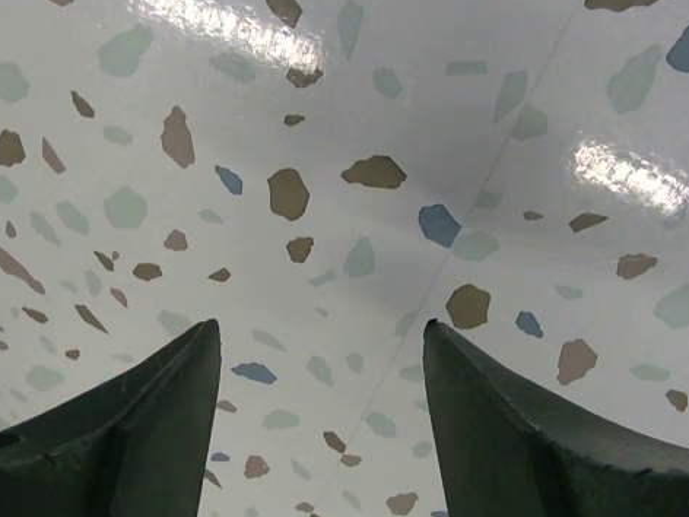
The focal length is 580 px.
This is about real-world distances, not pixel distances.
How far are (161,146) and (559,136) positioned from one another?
12.5 cm

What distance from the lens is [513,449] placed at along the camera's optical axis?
79 mm

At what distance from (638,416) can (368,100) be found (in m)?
0.144

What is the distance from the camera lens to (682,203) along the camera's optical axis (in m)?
0.158

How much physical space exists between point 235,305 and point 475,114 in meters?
0.116

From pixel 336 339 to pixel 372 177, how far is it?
0.230 feet

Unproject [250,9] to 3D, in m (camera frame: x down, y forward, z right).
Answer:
(-0.069, 0.159, -0.026)

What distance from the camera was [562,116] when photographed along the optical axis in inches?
6.06

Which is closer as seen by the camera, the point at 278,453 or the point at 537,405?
the point at 537,405

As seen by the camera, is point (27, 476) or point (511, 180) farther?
point (511, 180)

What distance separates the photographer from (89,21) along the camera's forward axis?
17.2 cm

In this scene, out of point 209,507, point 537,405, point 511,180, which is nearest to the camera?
point 537,405

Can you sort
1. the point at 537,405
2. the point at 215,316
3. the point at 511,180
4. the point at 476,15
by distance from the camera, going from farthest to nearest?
the point at 215,316, the point at 511,180, the point at 476,15, the point at 537,405

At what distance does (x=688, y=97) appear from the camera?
0.471ft

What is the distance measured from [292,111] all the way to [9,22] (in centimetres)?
9.8

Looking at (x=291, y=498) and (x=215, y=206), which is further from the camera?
(x=291, y=498)

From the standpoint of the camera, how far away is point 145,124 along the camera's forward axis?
0.615 ft

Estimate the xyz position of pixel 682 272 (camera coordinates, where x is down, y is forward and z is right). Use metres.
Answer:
(0.004, 0.169, 0.098)

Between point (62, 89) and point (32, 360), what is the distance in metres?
0.153

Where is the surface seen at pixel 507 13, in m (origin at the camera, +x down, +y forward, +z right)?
(-0.061, 0.144, 0.040)

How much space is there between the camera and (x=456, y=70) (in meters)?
0.154

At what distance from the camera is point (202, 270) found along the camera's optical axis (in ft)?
0.713

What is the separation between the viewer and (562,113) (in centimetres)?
15.3
